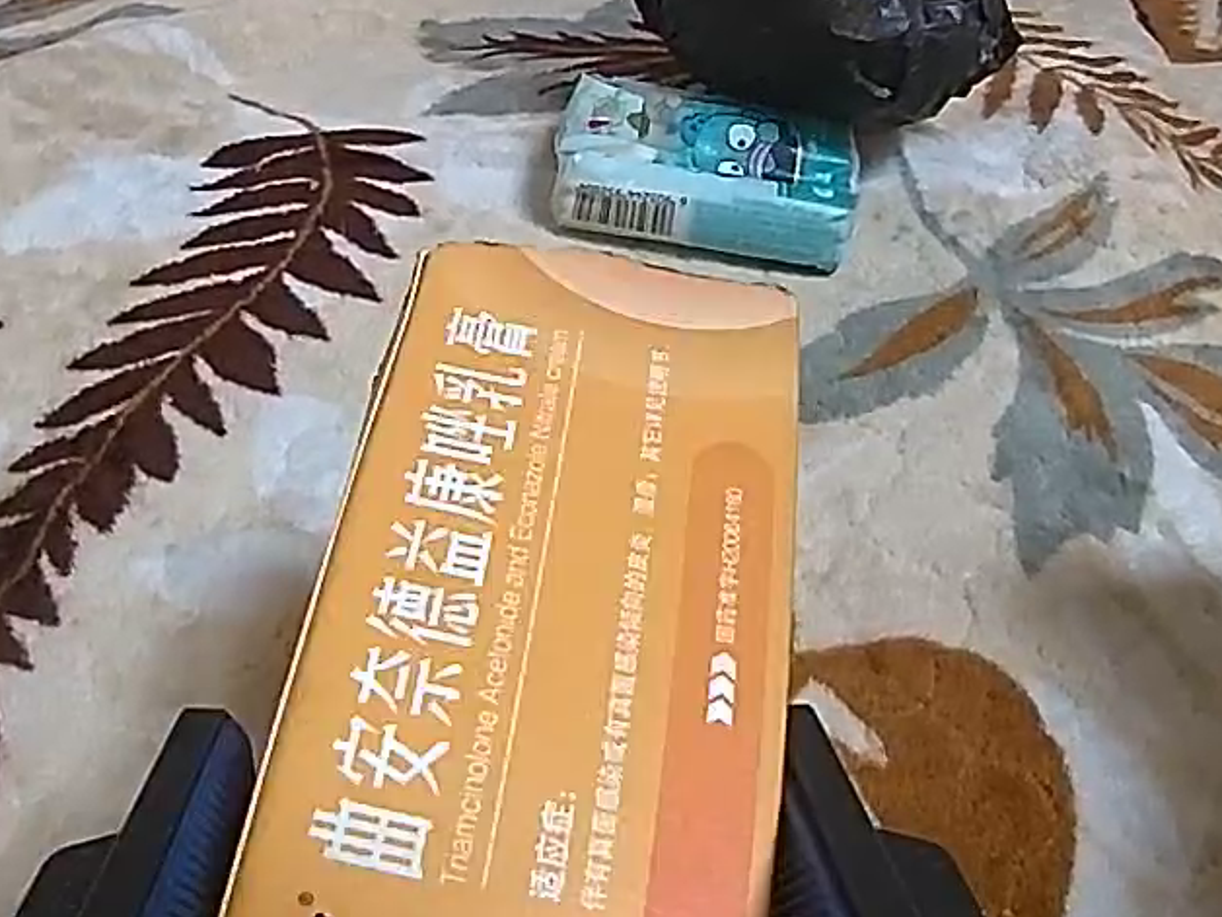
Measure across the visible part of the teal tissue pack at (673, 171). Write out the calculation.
Actual size ≈ 7.7 cm
Edges: (555, 149), (855, 207)
Size in the image = √((855 − 555)² + (207 − 149)²) = 306 px
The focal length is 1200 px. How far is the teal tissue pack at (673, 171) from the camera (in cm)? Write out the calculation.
Distance from the camera = focal length × actual size / size in the image = 1200 × 7.7 / 306 = 30.2 cm
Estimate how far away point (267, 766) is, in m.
0.098
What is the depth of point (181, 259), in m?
0.278
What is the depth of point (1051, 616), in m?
0.203
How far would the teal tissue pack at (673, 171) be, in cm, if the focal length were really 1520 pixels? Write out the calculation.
Distance from the camera = focal length × actual size / size in the image = 1520 × 7.7 / 306 = 38.2 cm
